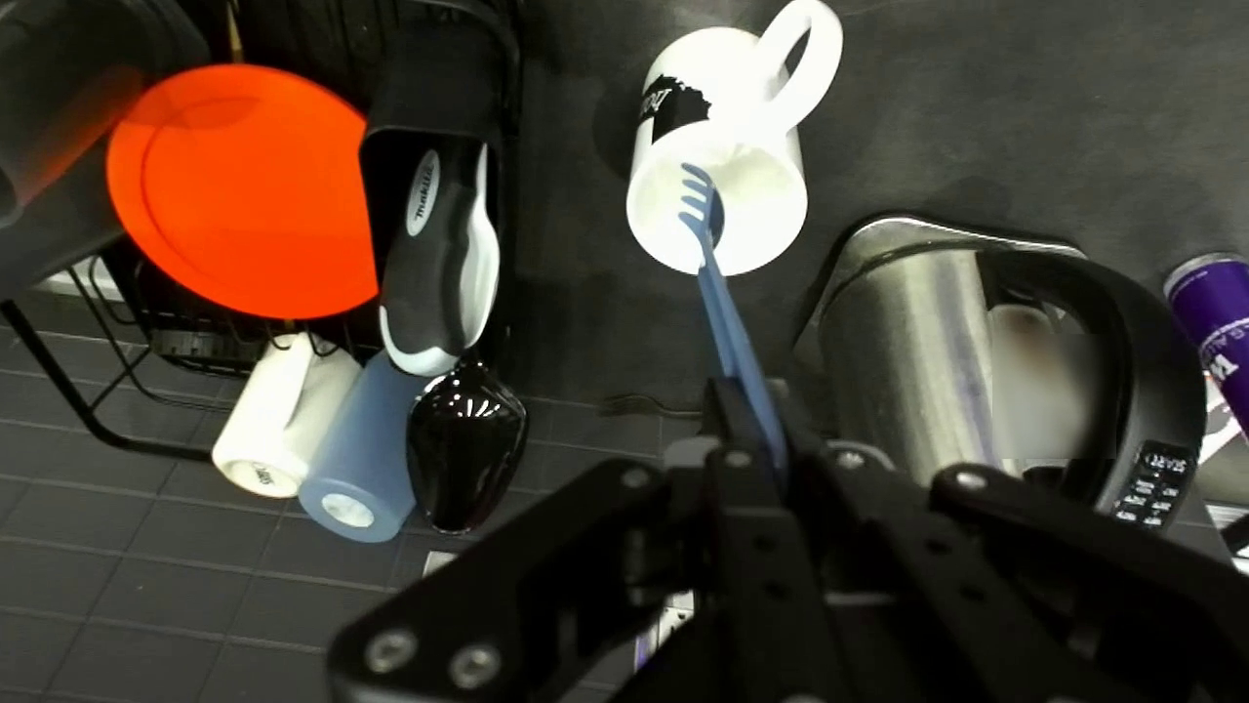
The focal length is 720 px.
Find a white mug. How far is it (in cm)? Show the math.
Pixel: (726, 103)
Edges: (640, 112), (798, 147)
Size in pixels = sqrt((798 - 640)^2 + (147 - 112)^2) = 162 px
Physical size: about 8.2 cm
Distance from the camera = focal length * physical size / size in pixels = 720 * 8.2 / 162 = 36.4 cm
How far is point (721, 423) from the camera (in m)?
0.148
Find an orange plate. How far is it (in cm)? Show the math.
Pixel: (236, 188)
Edges: (229, 65), (248, 312)
Size in pixels = sqrt((248 - 229)^2 + (312 - 65)^2) = 248 px
Physical size: about 14.5 cm
Distance from the camera = focal length * physical size / size in pixels = 720 * 14.5 / 248 = 42.1 cm
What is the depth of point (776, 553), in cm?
9.4
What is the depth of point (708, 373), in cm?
60.2
